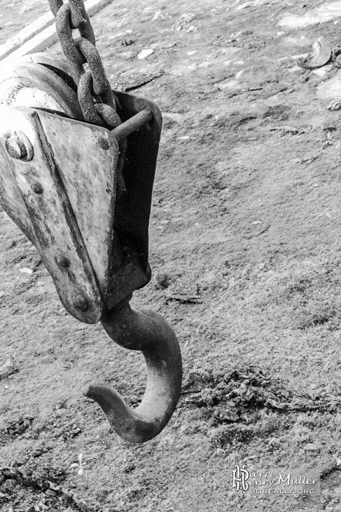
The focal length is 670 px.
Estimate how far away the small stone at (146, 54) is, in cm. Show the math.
Edges: (137, 58), (153, 49)
Real span ≈ 17.0 cm
Span in pixels = √((153 - 137)² + (58 - 49)²) = 18 px
Distance from the camera = focal length · real span / span in pixels = 670 · 17.0 / 18 = 632.8 cm
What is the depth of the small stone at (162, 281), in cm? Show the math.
Edges: (162, 273), (162, 289)
Real span ≈ 7.9 cm
Span in pixels = 289 - 273 = 16 px
Distance from the camera = focal length · real span / span in pixels = 670 · 7.9 / 16 = 330.8 cm
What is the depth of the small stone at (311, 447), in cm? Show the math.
Edges: (303, 446), (320, 448)
Real span ≈ 5.8 cm
Span in pixels = √((320 - 303)² + (448 - 446)²) = 17 px
Distance from the camera = focal length · real span / span in pixels = 670 · 5.8 / 17 = 228.6 cm
